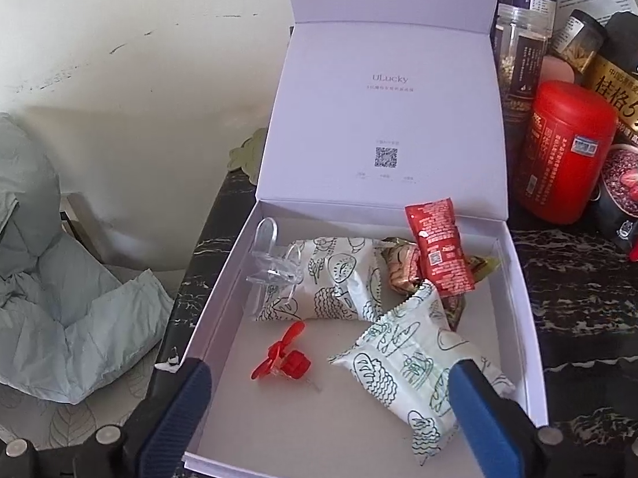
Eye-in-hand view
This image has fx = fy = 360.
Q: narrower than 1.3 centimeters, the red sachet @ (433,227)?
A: no
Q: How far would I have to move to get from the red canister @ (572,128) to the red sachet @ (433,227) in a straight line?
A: 19.9 centimeters
